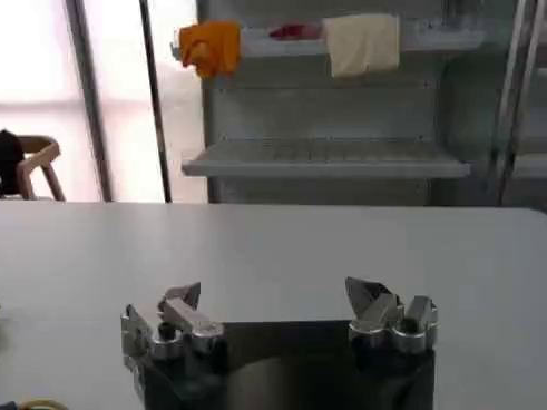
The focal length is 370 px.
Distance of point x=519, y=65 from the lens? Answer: Around 0.914 m.
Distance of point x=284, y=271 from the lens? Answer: Around 0.438 m.
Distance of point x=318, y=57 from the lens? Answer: Around 1.399 m.
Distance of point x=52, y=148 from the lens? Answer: Around 1.634 m.
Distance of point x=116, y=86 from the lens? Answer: Around 1.816 m.
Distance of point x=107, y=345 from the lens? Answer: Around 0.323 m.
